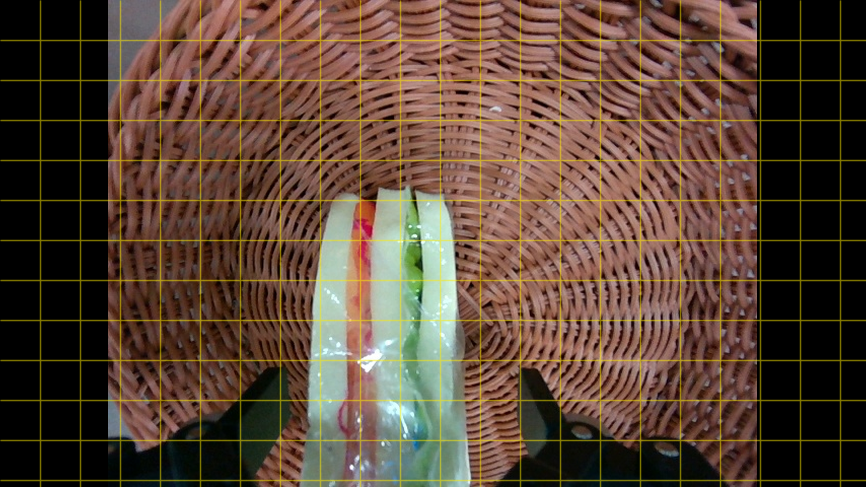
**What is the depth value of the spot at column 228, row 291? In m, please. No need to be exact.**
Around 0.19 m

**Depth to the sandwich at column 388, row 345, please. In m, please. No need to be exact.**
Around 0.13 m

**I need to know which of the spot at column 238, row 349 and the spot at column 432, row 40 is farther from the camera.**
The spot at column 238, row 349

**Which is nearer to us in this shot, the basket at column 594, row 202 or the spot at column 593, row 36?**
The spot at column 593, row 36

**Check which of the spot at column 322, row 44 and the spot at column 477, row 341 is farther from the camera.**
The spot at column 477, row 341

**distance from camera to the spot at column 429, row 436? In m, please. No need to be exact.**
Around 0.12 m

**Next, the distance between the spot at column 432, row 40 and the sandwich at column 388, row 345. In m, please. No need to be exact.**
Around 0.11 m

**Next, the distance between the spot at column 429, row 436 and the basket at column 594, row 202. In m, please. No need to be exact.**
Around 0.11 m

